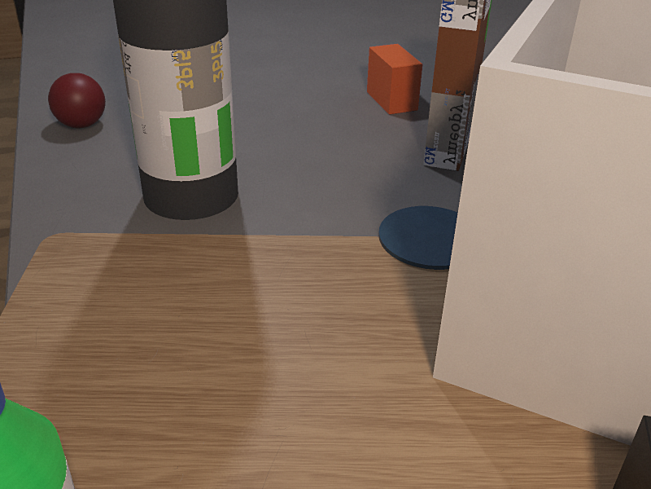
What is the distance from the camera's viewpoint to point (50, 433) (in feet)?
0.99

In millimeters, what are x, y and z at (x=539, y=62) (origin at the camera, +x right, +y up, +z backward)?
(138, 117, -458)

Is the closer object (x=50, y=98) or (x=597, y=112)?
(x=597, y=112)

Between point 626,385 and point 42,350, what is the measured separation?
381 mm

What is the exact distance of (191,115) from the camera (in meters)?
0.57

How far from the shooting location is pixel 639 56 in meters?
0.59

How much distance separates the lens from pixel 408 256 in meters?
0.59

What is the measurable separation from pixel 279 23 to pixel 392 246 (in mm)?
587

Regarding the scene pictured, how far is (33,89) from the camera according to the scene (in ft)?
2.80

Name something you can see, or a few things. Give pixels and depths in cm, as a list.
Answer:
- ball (76,100): 73.3 cm

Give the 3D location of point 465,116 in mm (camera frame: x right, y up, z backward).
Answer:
(134, 122, -676)

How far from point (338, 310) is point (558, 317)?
0.18 metres

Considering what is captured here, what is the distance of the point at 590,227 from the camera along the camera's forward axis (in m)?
0.37

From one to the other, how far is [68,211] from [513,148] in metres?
0.43

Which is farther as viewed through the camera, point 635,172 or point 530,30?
point 530,30

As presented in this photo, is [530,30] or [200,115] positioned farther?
[200,115]

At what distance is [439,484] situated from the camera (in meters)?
0.41

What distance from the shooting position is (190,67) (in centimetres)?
55.2
